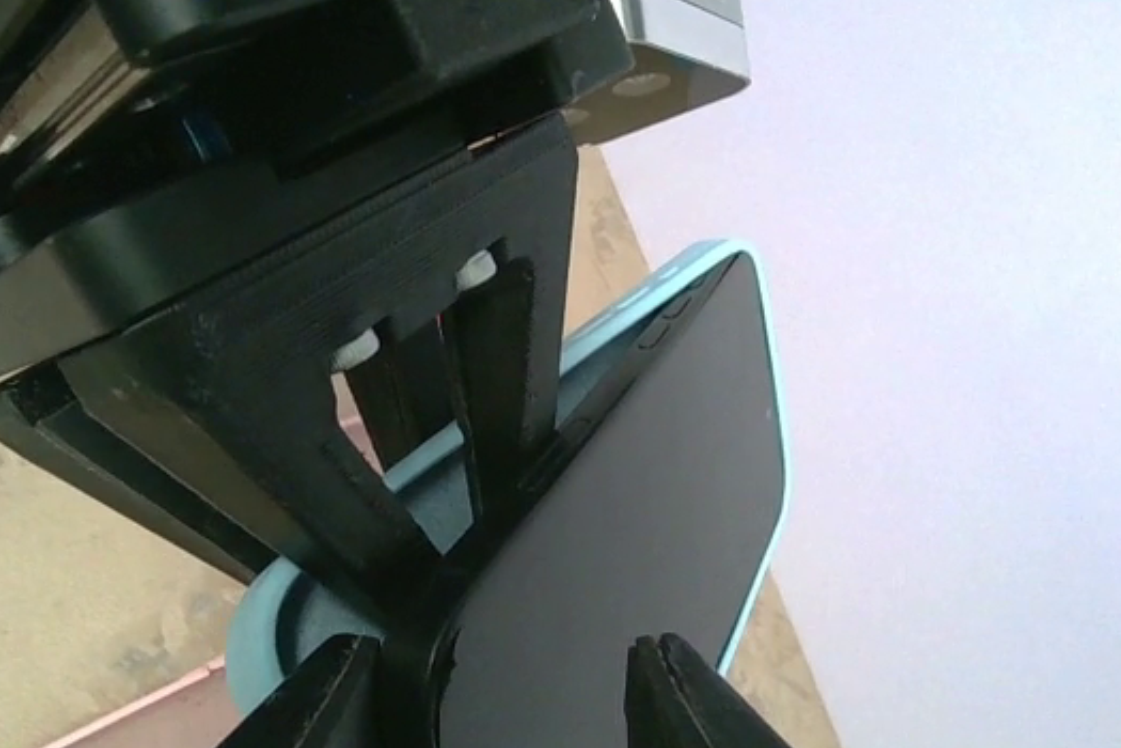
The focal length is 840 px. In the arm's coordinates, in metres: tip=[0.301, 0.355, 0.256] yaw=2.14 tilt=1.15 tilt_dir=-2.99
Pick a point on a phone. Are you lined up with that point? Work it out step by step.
Phone: at (643, 524)
Going straight down, the gripper lands at: (505, 681)
Error right in the image ≈ 0.033 m
Error up in the image ≈ 0.029 m
Image right, in the arm's axes = (cos(yaw), sin(yaw)) = (cos(2.14), sin(2.14)) = (-0.539, 0.842)
Image up, in the arm's axes = (-sin(yaw), cos(yaw)) = (-0.842, -0.539)
Move = error right × image right + error up × image up = 0.033 × (-0.539, 0.842) + 0.029 × (-0.842, -0.539) = (-0.042, 0.012) m
Goal = tip + move = (0.301, 0.355) + (-0.042, 0.012) = (0.259, 0.367) m
Distance to move = √((-0.042)² + 0.012²) = 0.044 m
Lined up (within 0.02 m)? 0.044 ≥ 0.02, so no
